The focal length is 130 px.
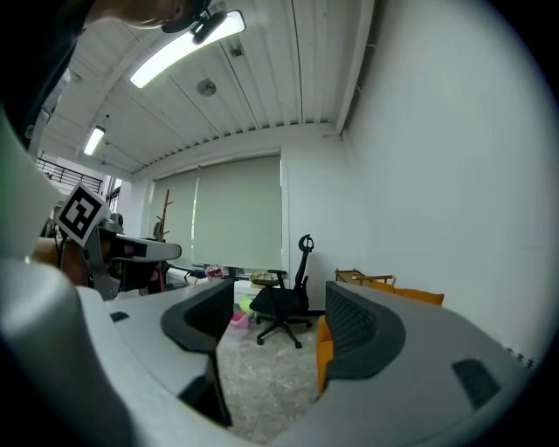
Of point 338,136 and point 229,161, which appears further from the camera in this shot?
point 229,161

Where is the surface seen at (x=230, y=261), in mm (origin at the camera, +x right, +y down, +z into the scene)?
(-819, 716, 2062)

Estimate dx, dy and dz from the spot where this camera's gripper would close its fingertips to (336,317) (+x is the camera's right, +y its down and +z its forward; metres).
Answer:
(0.044, 0.010, -0.038)

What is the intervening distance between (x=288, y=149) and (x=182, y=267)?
302.0 cm

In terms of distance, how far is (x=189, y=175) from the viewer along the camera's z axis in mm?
2574

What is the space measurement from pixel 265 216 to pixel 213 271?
48.30 inches

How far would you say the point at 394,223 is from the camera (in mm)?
923

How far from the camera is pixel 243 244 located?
2.052m

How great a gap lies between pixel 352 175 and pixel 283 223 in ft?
4.005

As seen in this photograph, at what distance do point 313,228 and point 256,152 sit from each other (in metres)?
1.614

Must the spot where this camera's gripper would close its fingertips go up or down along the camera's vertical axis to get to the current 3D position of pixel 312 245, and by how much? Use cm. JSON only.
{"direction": "down", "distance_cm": 24.0}

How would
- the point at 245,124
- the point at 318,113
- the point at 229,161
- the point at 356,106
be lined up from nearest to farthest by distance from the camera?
the point at 356,106 → the point at 318,113 → the point at 245,124 → the point at 229,161

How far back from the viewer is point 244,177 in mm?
2252

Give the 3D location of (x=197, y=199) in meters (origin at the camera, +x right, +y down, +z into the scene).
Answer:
(-1.654, -0.389, 2.413)

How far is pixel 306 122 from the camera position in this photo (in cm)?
194.3

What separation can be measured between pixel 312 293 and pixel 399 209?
4.721 feet

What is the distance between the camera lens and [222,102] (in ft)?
4.711

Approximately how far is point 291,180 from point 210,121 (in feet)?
5.634

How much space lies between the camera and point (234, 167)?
2.340 meters

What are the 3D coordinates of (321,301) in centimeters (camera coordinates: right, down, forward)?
(57.9, 113.1, 157.0)

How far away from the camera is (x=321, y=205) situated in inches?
69.64

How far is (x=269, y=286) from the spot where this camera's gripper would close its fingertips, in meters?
1.115

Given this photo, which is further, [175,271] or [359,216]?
[175,271]

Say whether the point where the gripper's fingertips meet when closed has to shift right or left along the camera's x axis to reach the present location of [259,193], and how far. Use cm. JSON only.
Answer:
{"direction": "left", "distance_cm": 31.3}

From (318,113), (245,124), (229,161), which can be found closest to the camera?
(318,113)

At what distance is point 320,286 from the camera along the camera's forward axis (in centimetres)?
160.8
